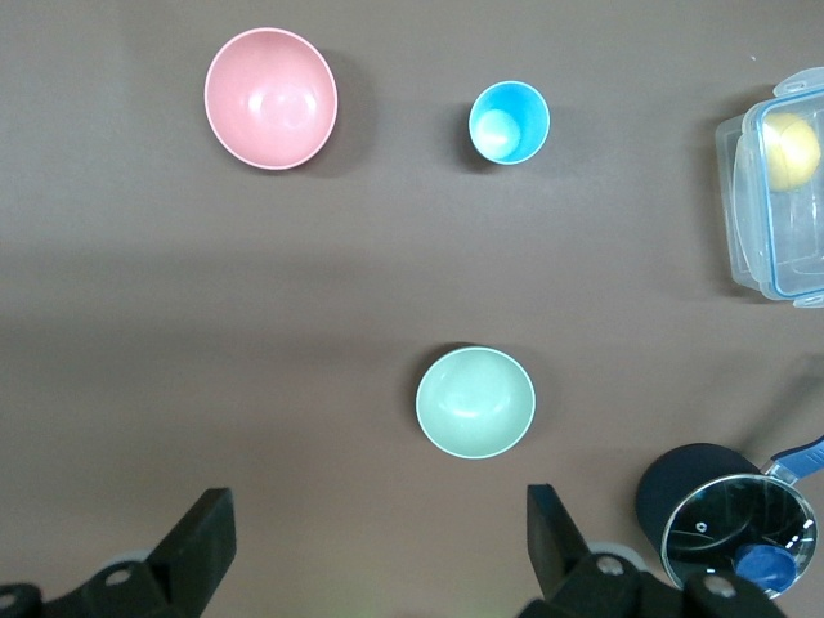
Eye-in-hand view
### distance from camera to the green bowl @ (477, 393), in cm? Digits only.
61.1

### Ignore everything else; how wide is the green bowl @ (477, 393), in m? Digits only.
0.140

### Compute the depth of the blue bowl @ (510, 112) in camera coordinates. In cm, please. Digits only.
53.7

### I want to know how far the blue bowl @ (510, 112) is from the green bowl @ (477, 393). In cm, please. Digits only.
32.5

